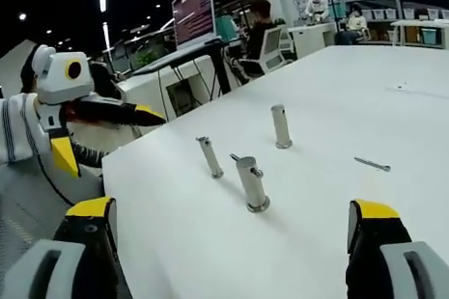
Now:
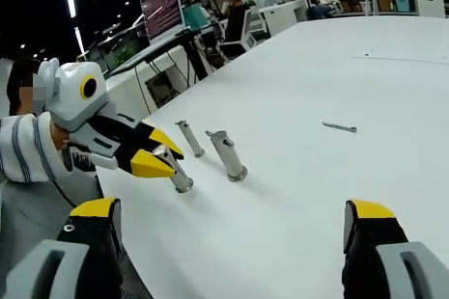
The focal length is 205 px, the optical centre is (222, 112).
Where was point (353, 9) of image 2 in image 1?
[381, 37]
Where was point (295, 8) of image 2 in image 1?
[324, 31]
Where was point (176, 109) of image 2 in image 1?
[197, 122]
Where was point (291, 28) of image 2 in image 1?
[320, 51]
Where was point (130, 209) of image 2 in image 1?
[133, 221]
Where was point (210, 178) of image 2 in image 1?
[227, 204]
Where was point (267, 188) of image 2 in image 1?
[289, 224]
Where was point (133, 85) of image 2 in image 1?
[154, 88]
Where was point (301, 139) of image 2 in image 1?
[330, 173]
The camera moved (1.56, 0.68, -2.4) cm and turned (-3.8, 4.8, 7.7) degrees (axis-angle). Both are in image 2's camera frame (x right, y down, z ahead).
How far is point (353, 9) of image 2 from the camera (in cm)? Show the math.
Match in image 1: (381, 37)
Lens distortion: too large to triangulate
Depth ≈ 369.7 cm
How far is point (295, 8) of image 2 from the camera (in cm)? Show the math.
Match in image 1: (324, 31)
Lens distortion: too large to triangulate
Depth ≈ 315.9 cm
